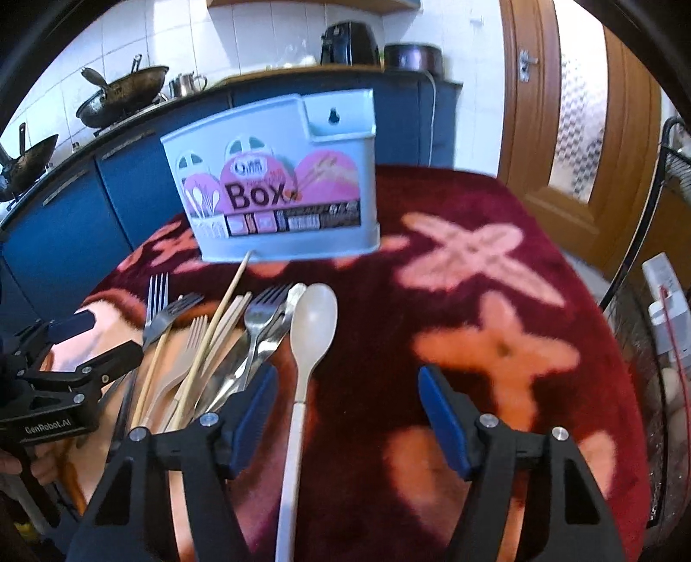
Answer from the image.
The spot at 529,251 is it farther from camera than the spot at 200,148? Yes or no?

yes

I'm wondering how far the spot at 267,484 is from the spot at 324,334. A rough figure will do. Tell me briefly.

9 cm

How far back from the lens is the spot at 334,305? A rough figure will do. Answer in a sentence.

Its depth is about 17 cm.

Who is nearer to the camera, the spot at 245,328 or the spot at 267,484? Tell me briefly.

Should be the spot at 267,484.

Estimate depth: the spot at 324,334. A rough figure will do. Answer in a sentence.

Its depth is about 15 cm.

Report the depth value at the spot at 335,104. A rough figure will do. Answer in a sentence.

The depth is 19 cm.

